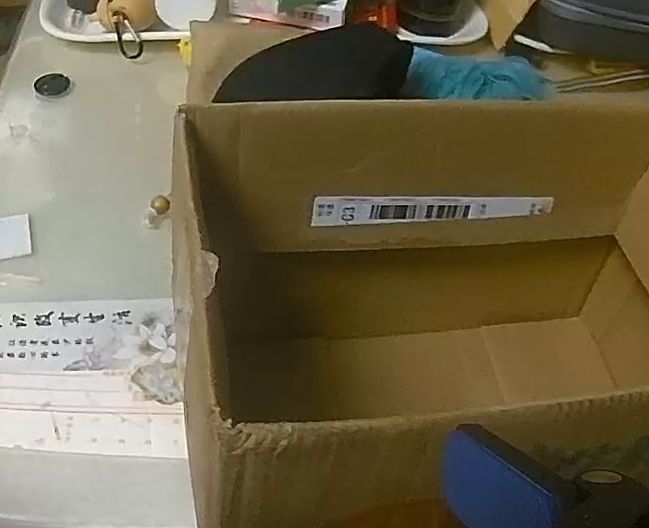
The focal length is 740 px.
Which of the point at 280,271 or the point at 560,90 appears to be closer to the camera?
the point at 280,271

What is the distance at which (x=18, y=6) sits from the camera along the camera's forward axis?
913 millimetres

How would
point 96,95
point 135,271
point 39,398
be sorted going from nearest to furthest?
point 39,398 < point 135,271 < point 96,95

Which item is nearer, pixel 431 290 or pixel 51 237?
pixel 431 290

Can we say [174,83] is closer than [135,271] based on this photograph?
No

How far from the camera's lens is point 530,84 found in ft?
1.523

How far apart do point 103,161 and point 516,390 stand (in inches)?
12.90

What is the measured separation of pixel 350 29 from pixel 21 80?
1.069ft

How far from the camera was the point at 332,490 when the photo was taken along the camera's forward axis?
220 mm

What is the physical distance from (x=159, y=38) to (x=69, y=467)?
0.392 meters

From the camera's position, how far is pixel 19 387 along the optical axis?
386 mm

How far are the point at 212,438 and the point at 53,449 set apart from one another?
19.9 cm

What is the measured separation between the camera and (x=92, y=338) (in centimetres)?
41.5

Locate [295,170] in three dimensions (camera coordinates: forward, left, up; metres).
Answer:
(0.330, 0.013, 0.042)

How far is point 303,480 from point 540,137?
21.3 centimetres

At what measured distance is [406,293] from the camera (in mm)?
407

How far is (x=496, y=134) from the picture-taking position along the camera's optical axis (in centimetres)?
33.9

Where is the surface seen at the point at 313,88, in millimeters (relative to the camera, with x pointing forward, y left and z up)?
(391, 5, 95)

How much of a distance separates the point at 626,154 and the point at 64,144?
39.4 cm

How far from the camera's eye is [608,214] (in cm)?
38.8

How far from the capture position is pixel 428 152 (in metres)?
0.337

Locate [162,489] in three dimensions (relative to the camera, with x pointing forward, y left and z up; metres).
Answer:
(0.359, 0.081, -0.116)

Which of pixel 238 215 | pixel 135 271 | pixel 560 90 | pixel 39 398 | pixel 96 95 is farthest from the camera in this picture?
pixel 560 90
